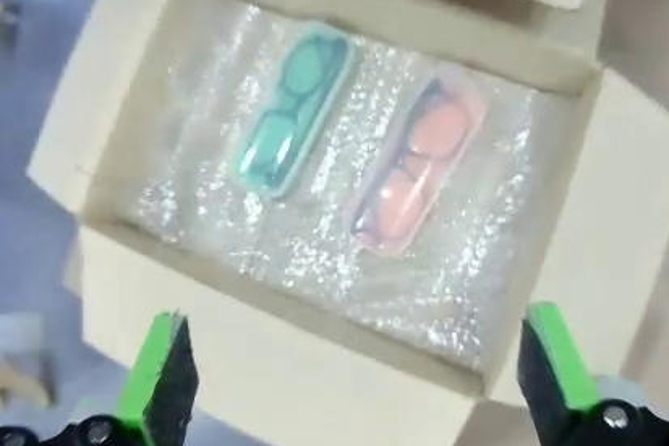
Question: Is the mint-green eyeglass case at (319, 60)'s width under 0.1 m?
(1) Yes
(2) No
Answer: (1) Yes

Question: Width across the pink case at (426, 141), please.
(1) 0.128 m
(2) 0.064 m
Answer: (2) 0.064 m

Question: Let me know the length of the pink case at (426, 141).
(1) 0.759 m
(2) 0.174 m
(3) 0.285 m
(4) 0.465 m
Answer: (2) 0.174 m

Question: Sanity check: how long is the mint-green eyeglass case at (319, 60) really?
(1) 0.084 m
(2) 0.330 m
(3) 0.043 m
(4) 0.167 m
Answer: (4) 0.167 m

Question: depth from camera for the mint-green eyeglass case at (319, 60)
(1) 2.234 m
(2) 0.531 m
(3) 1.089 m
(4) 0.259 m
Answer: (2) 0.531 m

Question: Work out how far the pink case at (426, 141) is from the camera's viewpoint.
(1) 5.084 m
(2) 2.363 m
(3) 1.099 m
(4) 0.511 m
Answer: (4) 0.511 m

